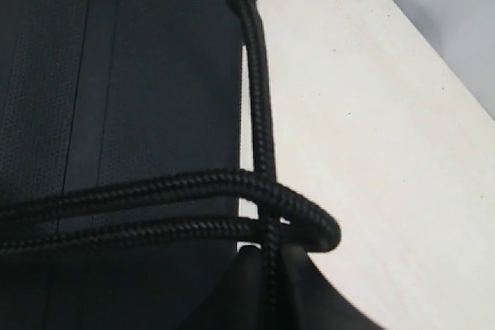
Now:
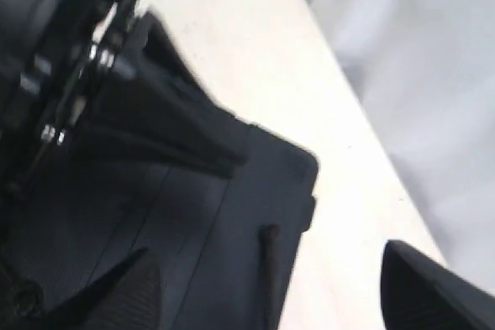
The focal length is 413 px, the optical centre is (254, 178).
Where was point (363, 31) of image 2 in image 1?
out of view
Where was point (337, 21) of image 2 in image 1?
out of view
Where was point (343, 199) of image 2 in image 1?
[299, 7]
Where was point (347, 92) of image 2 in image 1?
out of view
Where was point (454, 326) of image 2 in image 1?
on the gripper
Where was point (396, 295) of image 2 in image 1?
on the gripper
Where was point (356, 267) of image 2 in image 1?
[331, 84]
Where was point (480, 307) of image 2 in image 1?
on the gripper
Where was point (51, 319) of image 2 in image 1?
on the gripper
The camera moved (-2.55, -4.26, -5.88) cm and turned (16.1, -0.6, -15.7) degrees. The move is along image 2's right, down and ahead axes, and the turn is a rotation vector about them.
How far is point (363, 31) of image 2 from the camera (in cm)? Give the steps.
Match in image 1: out of view, so can't triangulate
Depth by eye: about 43.1 cm
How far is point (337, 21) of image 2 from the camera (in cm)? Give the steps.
Match in image 1: out of view, so can't triangulate
Depth by eye: about 45.4 cm
